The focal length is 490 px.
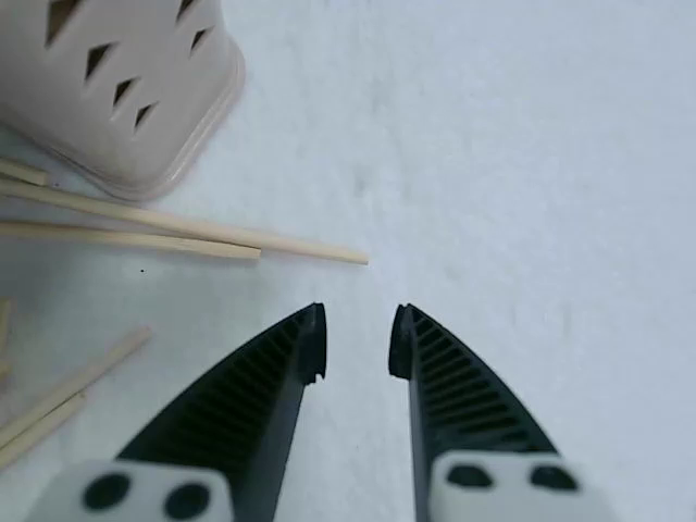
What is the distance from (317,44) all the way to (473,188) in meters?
0.086

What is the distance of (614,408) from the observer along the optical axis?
0.655 ft

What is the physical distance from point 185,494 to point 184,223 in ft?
0.421

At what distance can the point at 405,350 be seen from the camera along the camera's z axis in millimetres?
123

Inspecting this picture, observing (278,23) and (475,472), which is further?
(278,23)

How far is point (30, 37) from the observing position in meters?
0.085

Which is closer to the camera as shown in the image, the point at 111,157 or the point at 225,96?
the point at 111,157

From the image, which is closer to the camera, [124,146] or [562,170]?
[124,146]

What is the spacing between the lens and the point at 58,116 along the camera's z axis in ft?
0.364

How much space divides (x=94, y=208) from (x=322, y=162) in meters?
0.085

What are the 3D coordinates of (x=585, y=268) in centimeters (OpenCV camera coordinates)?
(9.4, 0.3, 20.4)

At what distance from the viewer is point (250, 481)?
0.260 ft

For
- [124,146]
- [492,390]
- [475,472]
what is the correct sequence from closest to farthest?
[475,472], [492,390], [124,146]

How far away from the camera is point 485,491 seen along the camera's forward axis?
0.075 m

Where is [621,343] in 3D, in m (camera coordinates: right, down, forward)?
(0.108, 0.034, 0.203)

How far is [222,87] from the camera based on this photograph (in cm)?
18.1

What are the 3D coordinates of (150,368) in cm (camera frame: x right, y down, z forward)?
(-7.5, 3.8, 17.7)

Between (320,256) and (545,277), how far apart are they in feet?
0.304

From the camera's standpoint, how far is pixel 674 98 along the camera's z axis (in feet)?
0.710

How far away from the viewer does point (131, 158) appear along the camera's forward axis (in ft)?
0.492

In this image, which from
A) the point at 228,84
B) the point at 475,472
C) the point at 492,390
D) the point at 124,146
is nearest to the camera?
the point at 475,472

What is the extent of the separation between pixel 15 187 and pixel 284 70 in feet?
0.353

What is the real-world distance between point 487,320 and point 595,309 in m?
0.046
